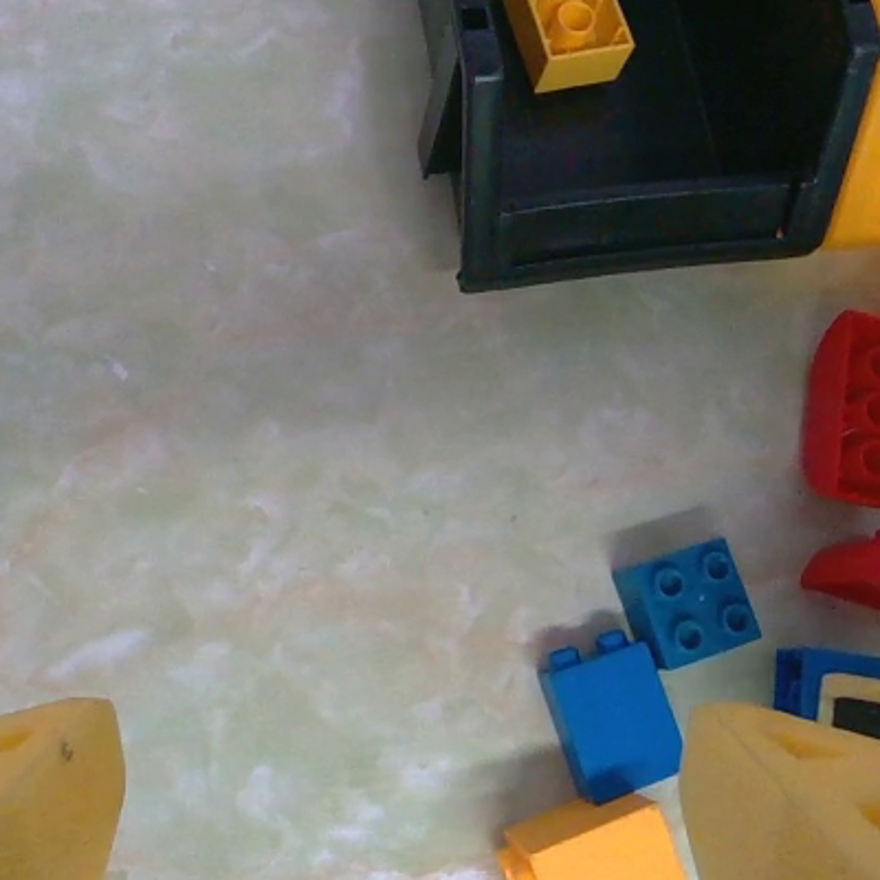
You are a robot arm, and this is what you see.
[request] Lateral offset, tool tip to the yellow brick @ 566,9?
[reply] right by 2.1 in
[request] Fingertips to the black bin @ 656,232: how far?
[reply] 8.2 in
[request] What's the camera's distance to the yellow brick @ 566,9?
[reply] 11.7 in
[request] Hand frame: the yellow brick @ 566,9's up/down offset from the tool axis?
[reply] up by 2.0 in
